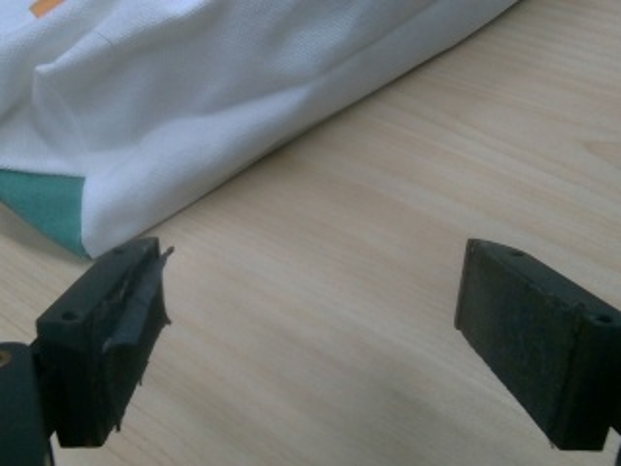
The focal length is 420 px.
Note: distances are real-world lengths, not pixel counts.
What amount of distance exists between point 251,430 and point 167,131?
0.370 feet

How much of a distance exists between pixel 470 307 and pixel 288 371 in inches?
2.45

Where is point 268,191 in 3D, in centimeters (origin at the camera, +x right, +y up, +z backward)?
(-1.6, 1.6, -16.4)

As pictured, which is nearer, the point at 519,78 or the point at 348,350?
the point at 348,350

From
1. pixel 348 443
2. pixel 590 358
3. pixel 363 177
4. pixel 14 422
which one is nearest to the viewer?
pixel 14 422

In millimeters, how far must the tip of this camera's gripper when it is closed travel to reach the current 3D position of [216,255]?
49

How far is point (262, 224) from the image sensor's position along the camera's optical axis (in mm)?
157

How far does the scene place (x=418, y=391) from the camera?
0.433ft

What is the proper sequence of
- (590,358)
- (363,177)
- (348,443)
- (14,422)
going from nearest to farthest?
1. (14,422)
2. (590,358)
3. (348,443)
4. (363,177)

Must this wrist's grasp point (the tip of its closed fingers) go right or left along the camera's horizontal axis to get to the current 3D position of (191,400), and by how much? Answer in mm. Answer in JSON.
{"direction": "left", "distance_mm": 35}

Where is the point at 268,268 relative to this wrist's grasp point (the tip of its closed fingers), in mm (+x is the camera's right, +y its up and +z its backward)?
(-13, -6, -36)

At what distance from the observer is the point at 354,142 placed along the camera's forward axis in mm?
178

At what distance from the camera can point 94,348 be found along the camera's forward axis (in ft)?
0.200

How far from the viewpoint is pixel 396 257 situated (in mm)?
153

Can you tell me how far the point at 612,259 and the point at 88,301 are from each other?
0.169 meters

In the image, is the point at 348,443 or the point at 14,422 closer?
the point at 14,422

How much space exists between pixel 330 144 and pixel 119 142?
8.5cm

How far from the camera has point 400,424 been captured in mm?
127

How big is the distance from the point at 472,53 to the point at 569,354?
0.586 ft

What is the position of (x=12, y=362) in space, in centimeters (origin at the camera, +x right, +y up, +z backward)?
(-4.3, -1.9, -5.7)

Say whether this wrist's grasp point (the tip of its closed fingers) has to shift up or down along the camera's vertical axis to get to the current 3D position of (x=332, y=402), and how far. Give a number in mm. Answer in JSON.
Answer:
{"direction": "down", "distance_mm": 45}

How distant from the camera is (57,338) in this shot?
60mm

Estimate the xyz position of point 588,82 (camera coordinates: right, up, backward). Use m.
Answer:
(0.125, 0.068, -0.202)

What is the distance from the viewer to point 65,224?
148 millimetres

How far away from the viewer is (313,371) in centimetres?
13.2
